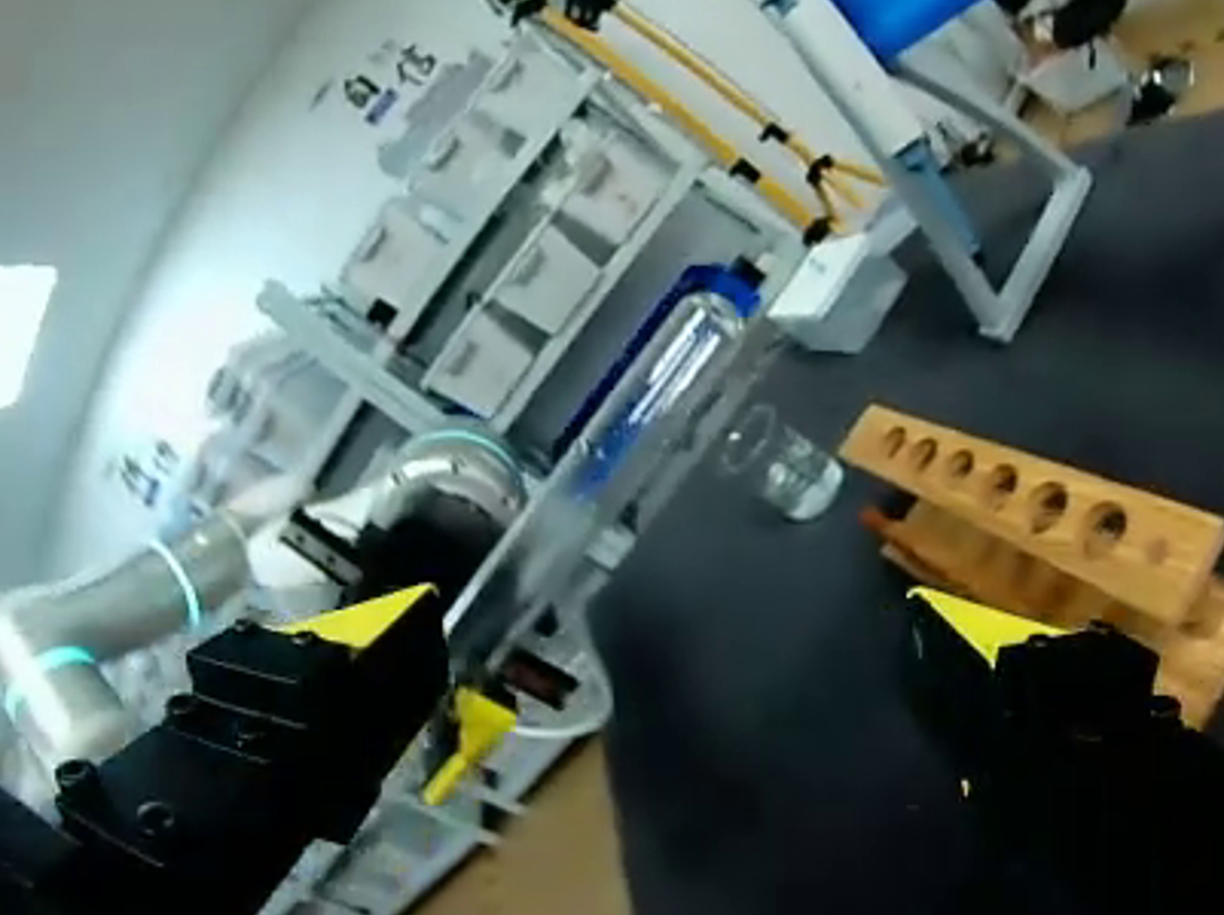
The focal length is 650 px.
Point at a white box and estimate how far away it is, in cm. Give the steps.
Pixel: (483, 361)
Edges: (456, 400), (505, 330)
Apparent size = sqrt((505 - 456)**2 + (400 - 330)**2) = 85 px
Physical size ~ 25.2 cm
Depth = focal length * physical size / apparent size = 650 * 25.2 / 85 = 192.7 cm
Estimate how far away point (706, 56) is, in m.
2.373
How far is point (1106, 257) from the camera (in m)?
0.367
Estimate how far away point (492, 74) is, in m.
1.750
